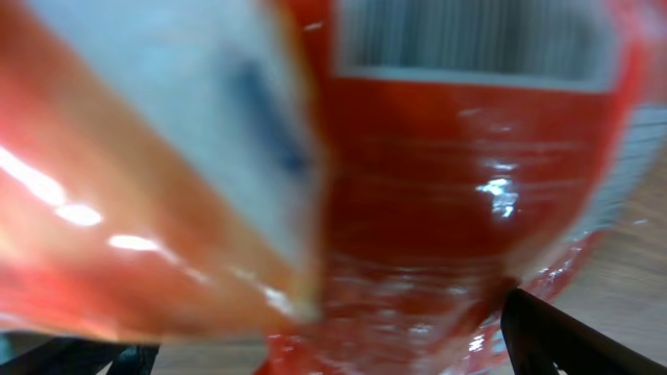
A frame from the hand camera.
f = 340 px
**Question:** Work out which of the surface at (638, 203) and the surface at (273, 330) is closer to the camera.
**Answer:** the surface at (273, 330)

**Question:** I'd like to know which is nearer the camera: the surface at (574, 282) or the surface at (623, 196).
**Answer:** the surface at (623, 196)

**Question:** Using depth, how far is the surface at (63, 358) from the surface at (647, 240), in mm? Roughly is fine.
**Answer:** ~220 mm

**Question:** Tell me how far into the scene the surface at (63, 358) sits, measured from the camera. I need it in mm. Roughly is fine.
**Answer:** ~61 mm

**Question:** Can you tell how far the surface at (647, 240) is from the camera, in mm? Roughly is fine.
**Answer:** ~158 mm

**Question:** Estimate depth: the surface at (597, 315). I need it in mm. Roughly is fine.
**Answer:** ~185 mm

